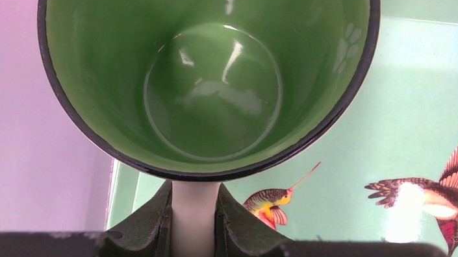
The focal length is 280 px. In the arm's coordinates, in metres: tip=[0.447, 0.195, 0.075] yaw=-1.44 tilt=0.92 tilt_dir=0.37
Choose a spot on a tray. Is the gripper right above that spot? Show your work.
Tray: pixel (393, 139)
Spot straight below the gripper: (217, 172)
Error right in the picture ≈ 0.111 m
Error up in the picture ≈ 0.025 m
Picture right, in the arm's axes = (cos(yaw), sin(yaw)) = (cos(-1.44), sin(-1.44)) = (0.130, -0.991)
Picture up, in the arm's axes = (-sin(yaw), cos(yaw)) = (0.991, 0.130)
Move = error right × picture right + error up × picture up = 0.111 × (0.130, -0.991) + 0.025 × (0.991, 0.130) = (0.039, -0.107) m
Target = tip + move = (0.447, 0.195) + (0.039, -0.107) = (0.486, 0.088) m
Distance to move = √(0.039² + (-0.107)²) = 0.114 m
Lined up (within 0.02 m)? 0.114 ≥ 0.02, so no
